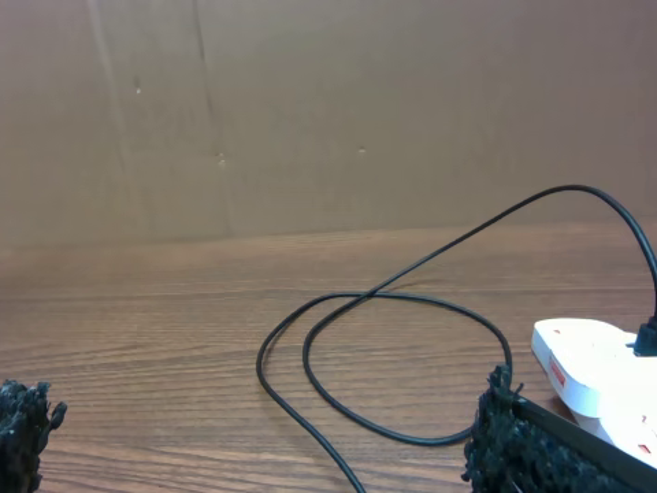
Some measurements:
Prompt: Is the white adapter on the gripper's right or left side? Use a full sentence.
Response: With the gripper as reference, the white adapter sits to the right.

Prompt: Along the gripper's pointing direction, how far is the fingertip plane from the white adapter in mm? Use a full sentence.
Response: The axial distance from the jaws to the white adapter is 133 mm.

